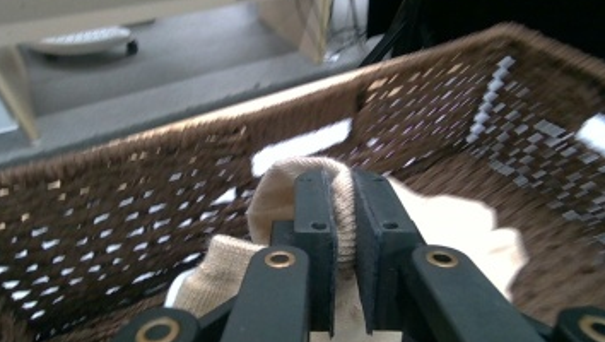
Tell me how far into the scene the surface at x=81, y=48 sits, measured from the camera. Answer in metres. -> Approx. 1.57 m.
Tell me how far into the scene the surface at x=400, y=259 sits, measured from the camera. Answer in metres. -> Approx. 0.08 m.
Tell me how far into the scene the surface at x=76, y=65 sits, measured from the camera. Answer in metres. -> Approx. 1.61 m.
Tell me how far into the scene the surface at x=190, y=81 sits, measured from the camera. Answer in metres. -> Approx. 1.56 m.
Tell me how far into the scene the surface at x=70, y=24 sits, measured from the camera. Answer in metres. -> Approx. 1.16 m.
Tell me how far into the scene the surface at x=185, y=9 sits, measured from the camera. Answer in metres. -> Approx. 1.32 m.
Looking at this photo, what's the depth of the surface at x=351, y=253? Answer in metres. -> Approx. 0.10 m.
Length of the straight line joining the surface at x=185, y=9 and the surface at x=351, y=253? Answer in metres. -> Approx. 1.42 m.
